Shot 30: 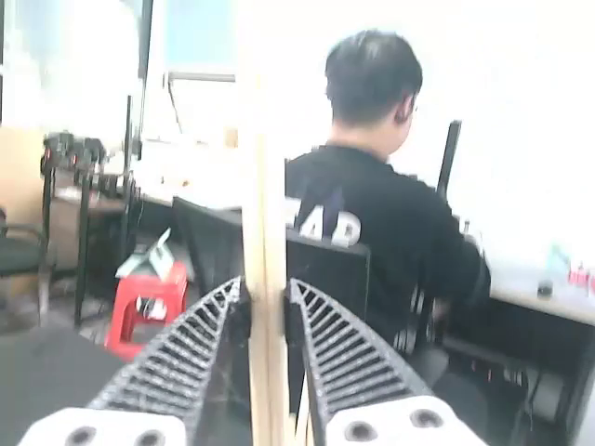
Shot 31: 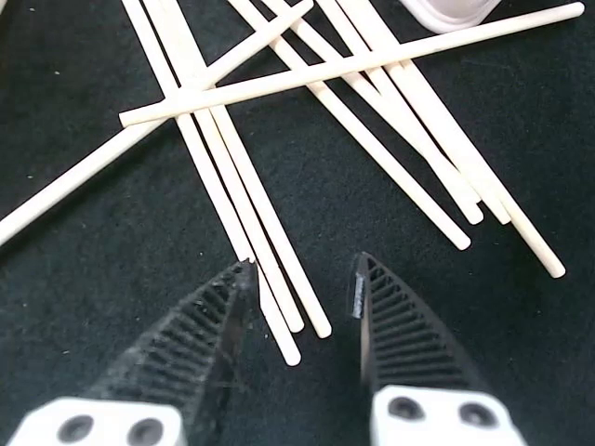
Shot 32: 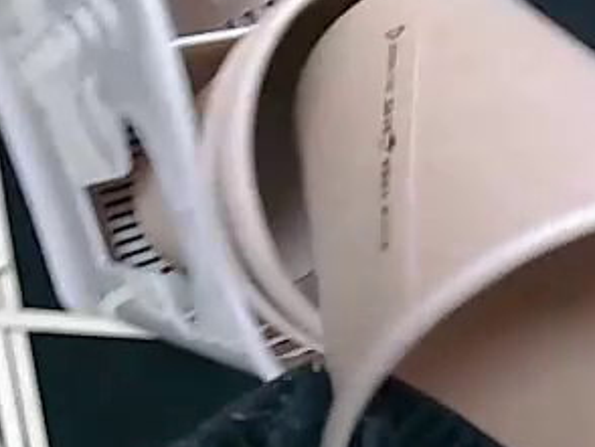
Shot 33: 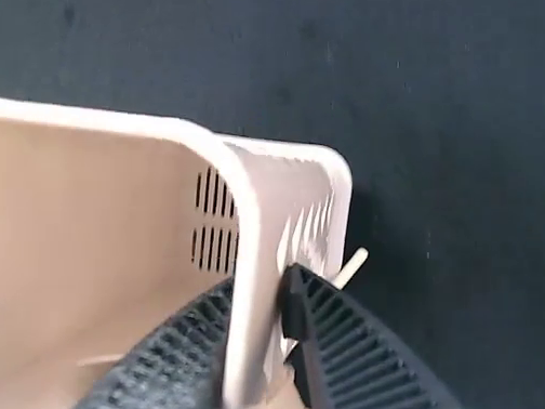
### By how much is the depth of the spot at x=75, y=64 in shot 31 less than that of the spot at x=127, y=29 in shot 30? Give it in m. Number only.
2.4

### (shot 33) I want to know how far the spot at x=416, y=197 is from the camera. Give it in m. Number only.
0.2

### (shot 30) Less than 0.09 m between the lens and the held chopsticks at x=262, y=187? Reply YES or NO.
NO

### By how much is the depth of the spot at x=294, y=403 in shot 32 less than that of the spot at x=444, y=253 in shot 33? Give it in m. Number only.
0.1

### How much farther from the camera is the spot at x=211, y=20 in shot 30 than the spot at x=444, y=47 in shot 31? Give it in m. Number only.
2.3

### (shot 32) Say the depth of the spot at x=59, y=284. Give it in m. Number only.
0.3

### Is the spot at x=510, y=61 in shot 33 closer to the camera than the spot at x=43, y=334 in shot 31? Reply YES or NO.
NO

